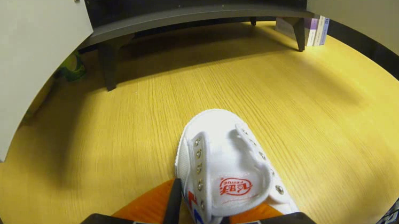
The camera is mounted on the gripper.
Prompt: What's the 3D distance the shoe seen at [223, 163] to the cabinet seen at [196, 9]?
A. 46.1 centimeters
B. 28.9 centimeters
Response: B

Prompt: What's the 3D distance the floor seen at [282, 94] to the surface at [183, 87]?
A. 7.7 centimeters
B. 16.9 centimeters
C. 11.4 centimeters
Response: B

Prompt: What's the 3D distance the surface at [162, 143] to the surface at [156, 197]?
A. 15.7 centimeters
B. 10.4 centimeters
Response: B

Prompt: What's the 3D distance the surface at [202, 73] to the surface at [320, 62]?
A. 30.9 centimeters
B. 15.9 centimeters
Response: A

Prompt: What's the 3D distance the surface at [218, 92] to the surface at [333, 96]?
A. 11.3 centimeters
B. 22.1 centimeters
Response: B

Prompt: Find the distance between the shoe seen at [223, 163] and the camera.
A. 13.5 centimeters
B. 19.2 centimeters
Response: A

Prompt: The surface at [202, 73] vs the floor seen at [282, 94], which is nearer the lens?
A. the floor seen at [282, 94]
B. the surface at [202, 73]
Response: A

Prompt: Estimate the camera's range to the cabinet seen at [196, 9].
A. 2.5 centimeters
B. 5.5 centimeters
C. 11.9 centimeters
D. 25.7 centimeters
Response: D

